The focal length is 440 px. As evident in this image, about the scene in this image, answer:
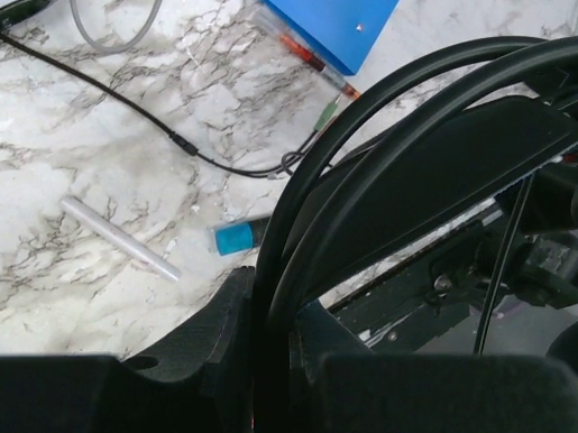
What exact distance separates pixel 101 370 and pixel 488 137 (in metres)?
0.11

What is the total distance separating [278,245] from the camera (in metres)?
0.11

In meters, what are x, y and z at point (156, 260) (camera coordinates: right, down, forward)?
(-0.122, 0.041, 0.407)

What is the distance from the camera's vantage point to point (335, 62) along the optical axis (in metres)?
0.45

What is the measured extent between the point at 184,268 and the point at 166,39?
208mm

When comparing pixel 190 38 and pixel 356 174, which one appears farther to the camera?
pixel 190 38

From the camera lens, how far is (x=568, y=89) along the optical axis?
12.3cm

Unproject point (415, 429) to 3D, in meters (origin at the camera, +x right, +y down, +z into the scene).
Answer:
(0.009, 0.015, 0.030)

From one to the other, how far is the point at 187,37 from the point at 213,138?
9.0 centimetres

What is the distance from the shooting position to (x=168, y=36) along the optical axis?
38.0cm

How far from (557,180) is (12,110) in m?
0.39

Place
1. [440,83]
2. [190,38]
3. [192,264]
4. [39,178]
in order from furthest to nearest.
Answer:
[440,83], [192,264], [190,38], [39,178]

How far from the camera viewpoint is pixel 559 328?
0.74m

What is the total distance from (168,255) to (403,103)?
312 mm

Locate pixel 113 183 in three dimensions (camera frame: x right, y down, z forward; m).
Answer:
(-0.152, -0.029, 0.381)

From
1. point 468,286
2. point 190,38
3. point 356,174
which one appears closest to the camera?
point 356,174

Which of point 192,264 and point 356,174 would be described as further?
point 192,264

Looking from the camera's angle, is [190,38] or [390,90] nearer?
[390,90]

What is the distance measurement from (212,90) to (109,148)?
10.6 cm

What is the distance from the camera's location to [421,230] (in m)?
0.10

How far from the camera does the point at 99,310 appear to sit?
39.5cm

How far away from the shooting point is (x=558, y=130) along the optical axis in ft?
0.36

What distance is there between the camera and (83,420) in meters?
0.03
